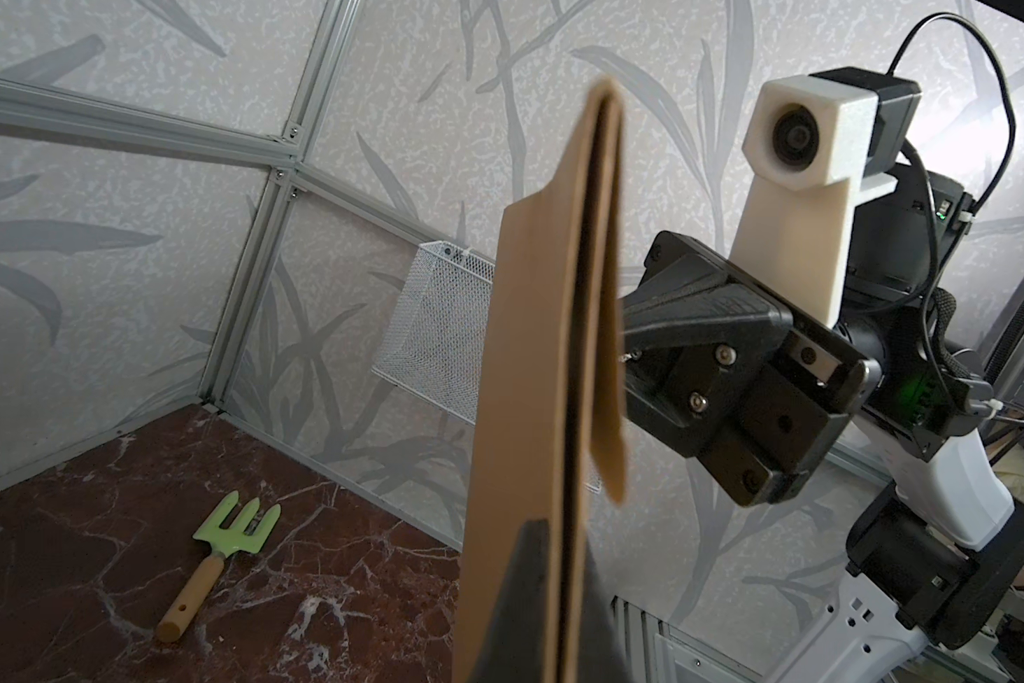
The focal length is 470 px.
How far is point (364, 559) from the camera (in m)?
0.609
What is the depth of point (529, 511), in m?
0.087
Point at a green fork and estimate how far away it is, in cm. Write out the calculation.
Position in the image: (230, 539)
Endpoints: (156, 626), (259, 502)
Size in pixels = √((259 − 156)² + (626 − 502)²) = 161 px
Real size ≈ 16.9 cm
Depth = focal length × real size / size in pixels = 470 × 16.9 / 161 = 49.3 cm
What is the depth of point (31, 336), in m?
0.497
